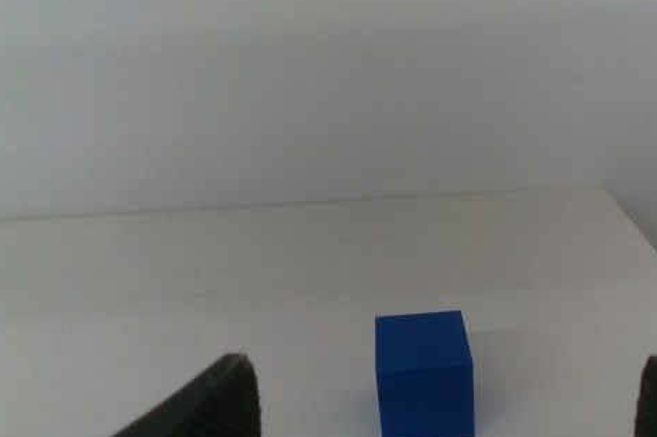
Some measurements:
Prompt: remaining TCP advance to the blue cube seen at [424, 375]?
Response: The blue cube seen at [424, 375]: 170 mm.

